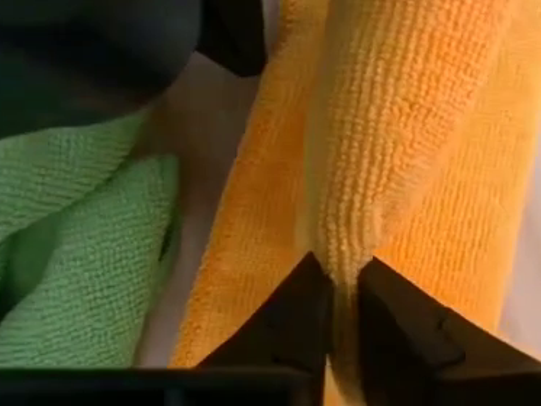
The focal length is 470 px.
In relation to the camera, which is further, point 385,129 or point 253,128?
point 253,128

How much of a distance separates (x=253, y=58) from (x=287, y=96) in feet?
0.069

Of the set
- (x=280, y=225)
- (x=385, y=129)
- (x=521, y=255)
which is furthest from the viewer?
(x=521, y=255)

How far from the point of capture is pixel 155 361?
0.478 feet

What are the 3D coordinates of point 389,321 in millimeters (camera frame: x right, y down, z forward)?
(20, 19, 76)

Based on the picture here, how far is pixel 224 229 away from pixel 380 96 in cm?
5.5

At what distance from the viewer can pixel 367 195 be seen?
8.6 cm

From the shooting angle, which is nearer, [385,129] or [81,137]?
[385,129]

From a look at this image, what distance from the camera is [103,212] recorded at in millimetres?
128

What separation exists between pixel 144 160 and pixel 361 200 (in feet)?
0.241

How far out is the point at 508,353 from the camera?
0.201 feet

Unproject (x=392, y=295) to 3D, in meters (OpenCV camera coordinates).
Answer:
(0.021, 0.016, 0.082)

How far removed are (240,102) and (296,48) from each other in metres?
0.037

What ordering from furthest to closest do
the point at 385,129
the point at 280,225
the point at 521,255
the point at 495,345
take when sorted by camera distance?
the point at 521,255 → the point at 280,225 → the point at 385,129 → the point at 495,345

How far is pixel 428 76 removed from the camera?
8.4 cm

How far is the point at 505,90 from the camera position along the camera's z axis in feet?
0.424

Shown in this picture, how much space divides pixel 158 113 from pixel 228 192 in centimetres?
4.8

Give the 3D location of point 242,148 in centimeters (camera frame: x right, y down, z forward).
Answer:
(-0.7, -1.4, 12.3)

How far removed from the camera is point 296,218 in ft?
0.374

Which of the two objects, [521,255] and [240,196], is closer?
[240,196]

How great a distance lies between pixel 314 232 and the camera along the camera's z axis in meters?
0.092

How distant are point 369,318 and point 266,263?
3.6 cm

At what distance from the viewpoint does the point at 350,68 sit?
3.37 inches
